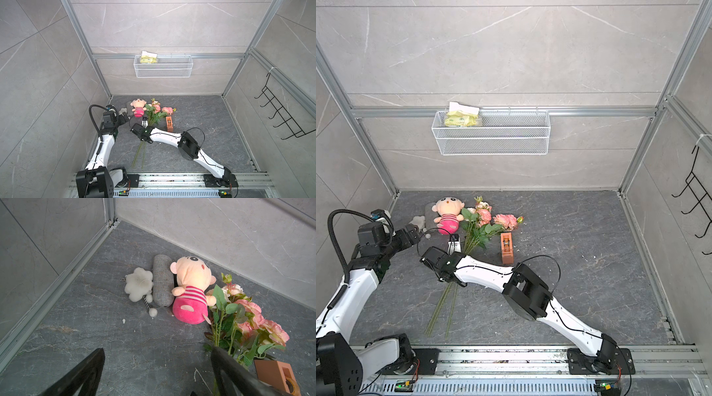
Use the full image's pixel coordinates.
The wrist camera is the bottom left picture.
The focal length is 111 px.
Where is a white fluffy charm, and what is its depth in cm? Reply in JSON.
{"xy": [138, 283], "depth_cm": 28.3}
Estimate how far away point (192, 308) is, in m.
0.254
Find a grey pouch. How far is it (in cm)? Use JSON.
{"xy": [162, 280], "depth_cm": 30.5}
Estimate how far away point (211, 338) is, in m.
0.310
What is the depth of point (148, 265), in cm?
36.2
